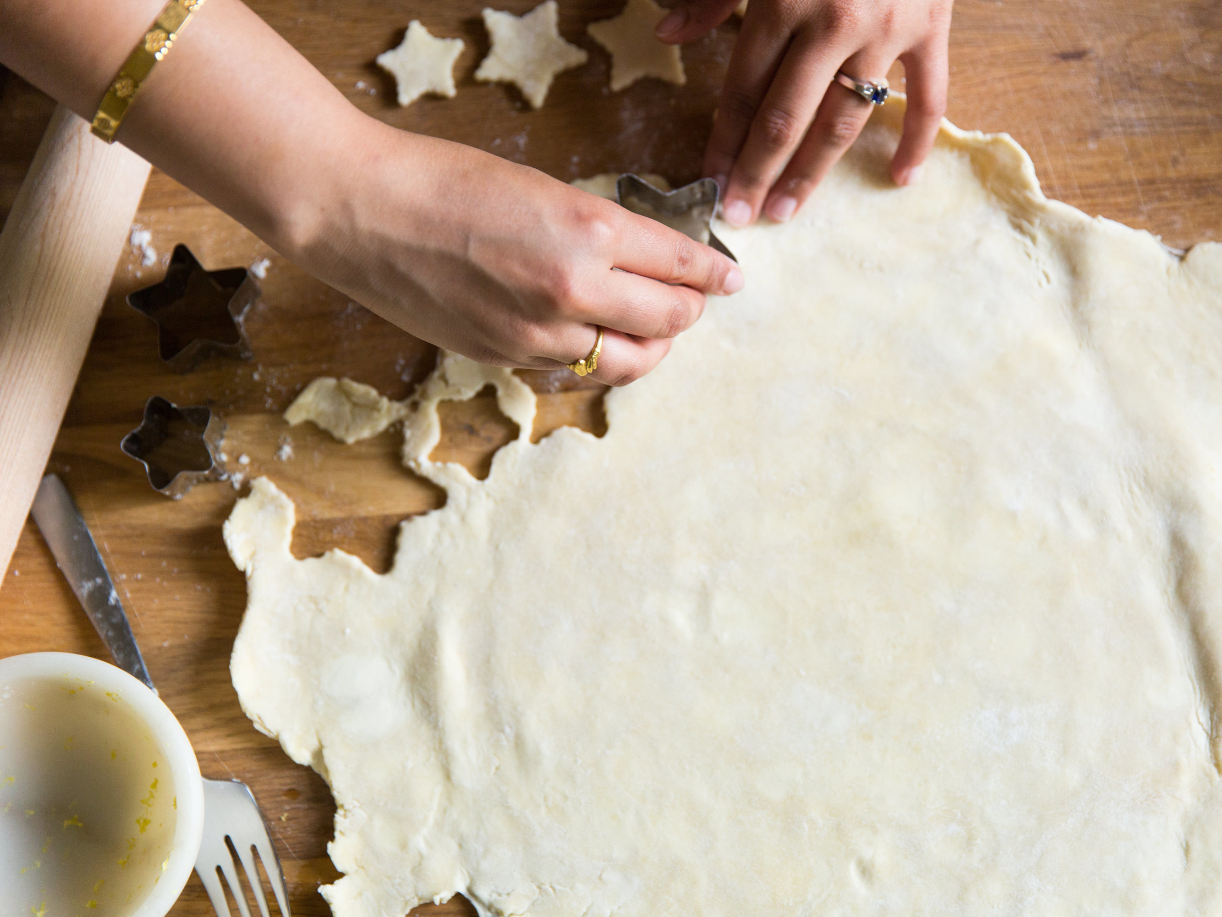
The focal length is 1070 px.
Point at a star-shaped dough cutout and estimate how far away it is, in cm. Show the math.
Position in the image: (421, 64)
Edges: (394, 76), (462, 44)
Span in pixels = √((462 - 394)² + (76 - 44)²) = 75 px
True span ≈ 3.1 cm
Distance from the camera = focal length × true span / span in pixels = 1070 × 3.1 / 75 = 44.2 cm
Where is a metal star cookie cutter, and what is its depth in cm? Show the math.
Position in the image: (198, 311)
Edges: (130, 295), (242, 322)
Span in pixels = √((242 - 130)² + (322 - 295)²) = 115 px
True span ≈ 4.5 cm
Distance from the camera = focal length × true span / span in pixels = 1070 × 4.5 / 115 = 41.9 cm
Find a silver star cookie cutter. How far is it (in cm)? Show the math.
Position in the image: (675, 207)
Edges: (616, 185), (735, 256)
Span in pixels = √((735 - 616)² + (256 - 185)²) = 139 px
True span ≈ 5.3 cm
Distance from the camera = focal length × true span / span in pixels = 1070 × 5.3 / 139 = 40.8 cm
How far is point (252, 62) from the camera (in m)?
0.327
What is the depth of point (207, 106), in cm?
32.4
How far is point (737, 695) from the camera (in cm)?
38.9
